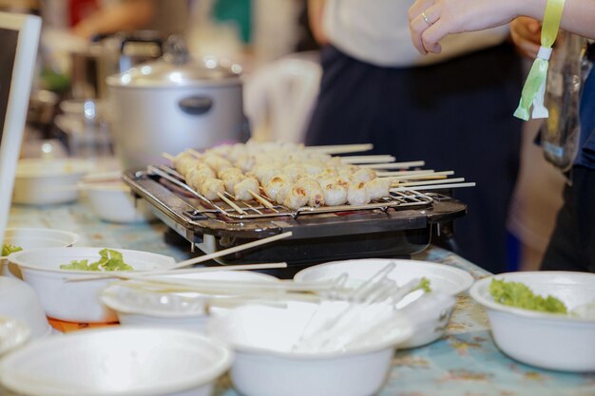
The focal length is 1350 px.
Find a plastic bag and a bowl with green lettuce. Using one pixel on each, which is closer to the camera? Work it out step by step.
Plastic bag: at (564, 100), depth: about 181.4 cm
Bowl with green lettuce: at (81, 277), depth: about 134.3 cm
Comparison: 134.3 < 181.4
Closer: bowl with green lettuce
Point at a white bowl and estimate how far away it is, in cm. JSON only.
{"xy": [402, 275], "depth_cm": 141.3}
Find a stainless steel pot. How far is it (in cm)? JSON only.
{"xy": [175, 108], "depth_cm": 207.2}
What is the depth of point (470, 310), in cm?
141.2
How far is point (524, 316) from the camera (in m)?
1.229
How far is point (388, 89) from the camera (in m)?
2.408
